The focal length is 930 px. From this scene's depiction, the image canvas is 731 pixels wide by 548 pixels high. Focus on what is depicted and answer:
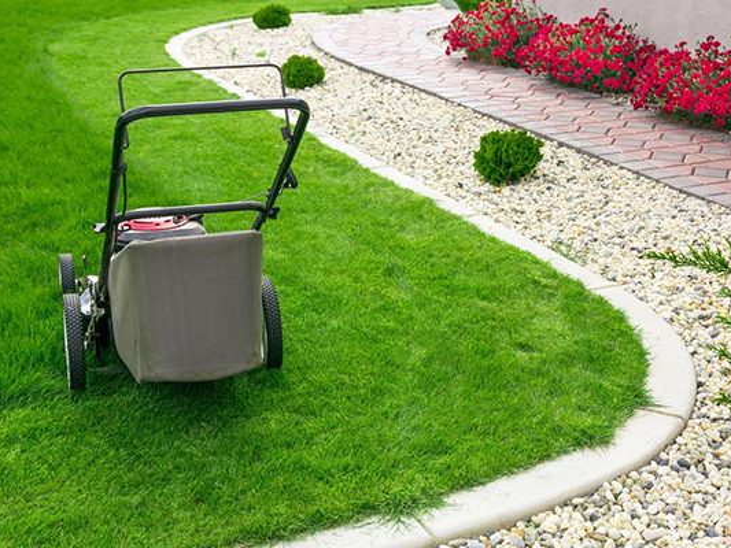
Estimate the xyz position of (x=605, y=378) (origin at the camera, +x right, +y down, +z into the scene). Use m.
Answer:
(1.00, 0.44, 3.87)

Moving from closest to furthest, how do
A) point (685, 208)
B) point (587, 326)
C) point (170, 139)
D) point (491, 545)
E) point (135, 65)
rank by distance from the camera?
point (491, 545), point (587, 326), point (685, 208), point (170, 139), point (135, 65)

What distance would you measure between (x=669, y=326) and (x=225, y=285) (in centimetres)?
226

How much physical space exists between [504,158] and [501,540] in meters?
3.85

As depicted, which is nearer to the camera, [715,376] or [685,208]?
[715,376]

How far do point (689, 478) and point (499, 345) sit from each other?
109 cm

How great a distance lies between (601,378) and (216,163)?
12.6 feet

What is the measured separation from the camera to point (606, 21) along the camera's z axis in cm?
1006

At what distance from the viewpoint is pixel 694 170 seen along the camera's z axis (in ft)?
21.8

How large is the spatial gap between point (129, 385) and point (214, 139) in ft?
13.8

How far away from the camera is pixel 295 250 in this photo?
17.0 feet

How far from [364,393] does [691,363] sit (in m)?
1.45

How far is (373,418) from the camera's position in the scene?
3541 mm

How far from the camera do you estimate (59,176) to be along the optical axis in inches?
250

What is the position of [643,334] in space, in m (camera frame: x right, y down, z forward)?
(1.28, 0.28, 4.27)

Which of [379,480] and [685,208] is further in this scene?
[685,208]

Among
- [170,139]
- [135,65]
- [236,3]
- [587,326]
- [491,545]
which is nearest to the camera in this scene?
[491,545]

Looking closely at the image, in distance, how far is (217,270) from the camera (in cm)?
313

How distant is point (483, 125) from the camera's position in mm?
8168

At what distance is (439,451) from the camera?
11.0 feet

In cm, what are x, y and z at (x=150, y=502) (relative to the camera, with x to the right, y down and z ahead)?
(-70, 74, 303)

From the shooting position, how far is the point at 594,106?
8.69m
